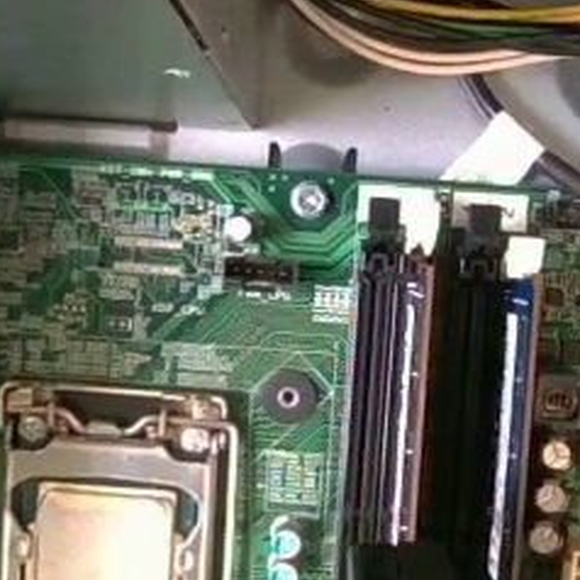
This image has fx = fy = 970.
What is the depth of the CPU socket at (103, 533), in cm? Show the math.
Actual span ≈ 5.0 cm
Edge pixels: (3, 533), (230, 533)
Span in the image = 230 - 3 = 227 px
Depth = focal length × actual span / span in the image = 970 × 5.0 / 227 = 21.4 cm
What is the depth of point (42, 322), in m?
0.213
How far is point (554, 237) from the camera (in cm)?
21.2
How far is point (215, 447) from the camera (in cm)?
21.0
